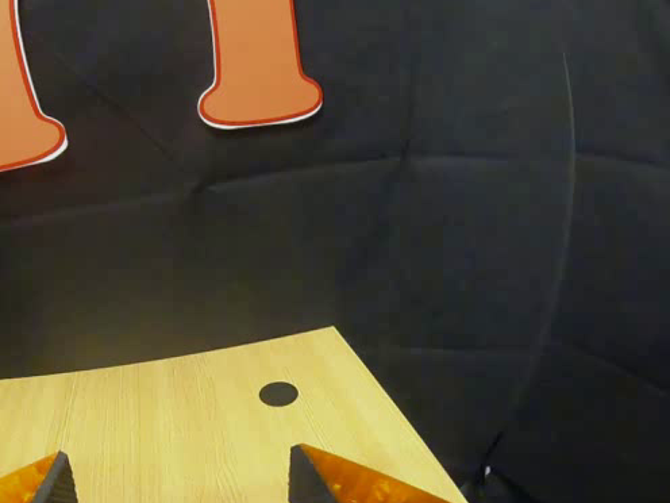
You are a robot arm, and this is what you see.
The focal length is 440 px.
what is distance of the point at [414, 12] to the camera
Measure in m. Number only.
0.710
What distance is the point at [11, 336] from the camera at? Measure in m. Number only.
0.527
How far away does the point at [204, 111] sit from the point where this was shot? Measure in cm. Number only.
57.2
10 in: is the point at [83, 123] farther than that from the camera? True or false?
True.
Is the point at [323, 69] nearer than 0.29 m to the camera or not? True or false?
False.
